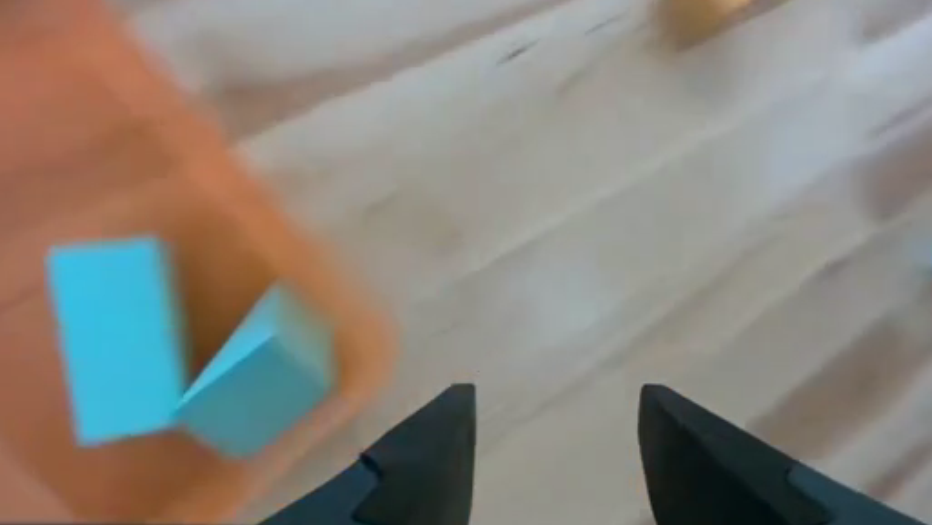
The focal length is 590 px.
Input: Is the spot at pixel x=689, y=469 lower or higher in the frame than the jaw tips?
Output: Lower
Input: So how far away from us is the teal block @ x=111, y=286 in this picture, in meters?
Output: 0.183 m
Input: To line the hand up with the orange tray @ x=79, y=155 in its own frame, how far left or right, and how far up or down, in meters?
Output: Left by 0.166 m / up by 0.037 m
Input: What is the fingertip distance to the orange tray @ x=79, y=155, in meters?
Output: 0.207 m
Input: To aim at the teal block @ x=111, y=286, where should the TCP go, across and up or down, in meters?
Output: Left by 0.136 m / up by 0.001 m
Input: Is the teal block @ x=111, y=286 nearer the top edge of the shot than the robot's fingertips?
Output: Yes
